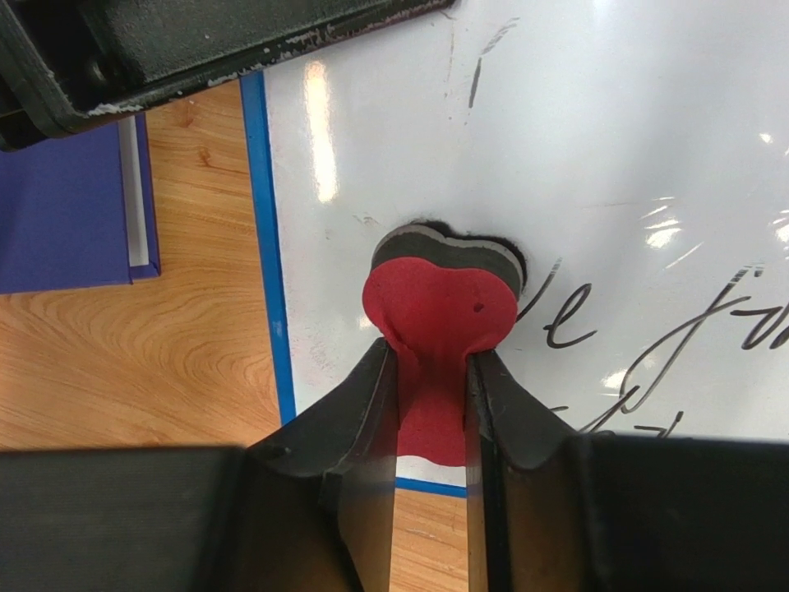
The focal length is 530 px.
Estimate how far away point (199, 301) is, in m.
0.247
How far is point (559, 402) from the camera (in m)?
0.171
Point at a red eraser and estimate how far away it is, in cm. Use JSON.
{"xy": [441, 289], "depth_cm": 12.2}
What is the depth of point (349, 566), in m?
0.075
